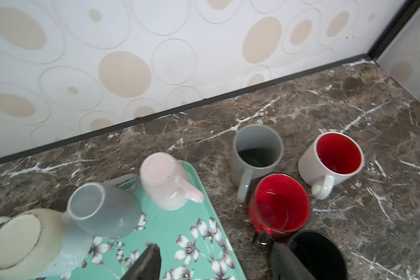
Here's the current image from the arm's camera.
The lateral move that lines the hand up with the tray at column 168, row 226 is 3.5 in left.
In the gripper's forward direction, the gap from the tips to the tray at column 168, row 226 measures 7.1 in.
